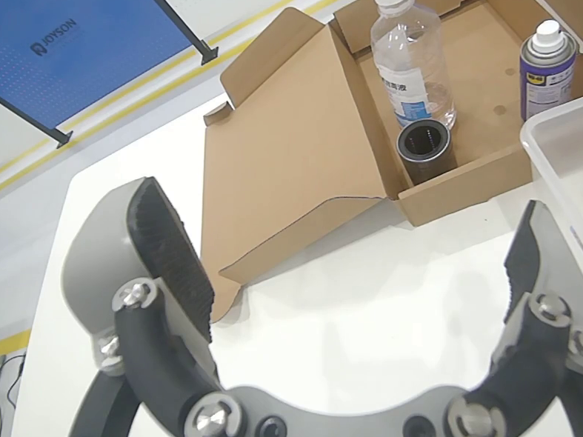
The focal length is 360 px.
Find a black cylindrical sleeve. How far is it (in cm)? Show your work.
Pixel: (424, 150)
Opposite edges: (401, 161), (451, 137)
Span in pixels = √((451 − 401)² + (161 − 137)²) = 55 px
Actual span ≈ 5.0 cm
Depth = focal length × actual span ÷ span in pixels = 360 × 5.0 ÷ 55 = 32.7 cm
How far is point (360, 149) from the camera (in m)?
0.362
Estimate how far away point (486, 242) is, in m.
0.332
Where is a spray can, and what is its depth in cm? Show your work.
Pixel: (545, 68)
Opposite edges: (519, 70), (574, 70)
Span in pixels = 574 − 519 = 55 px
Actual span ≈ 4.4 cm
Depth = focal length × actual span ÷ span in pixels = 360 × 4.4 ÷ 55 = 28.8 cm
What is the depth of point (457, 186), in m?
0.318
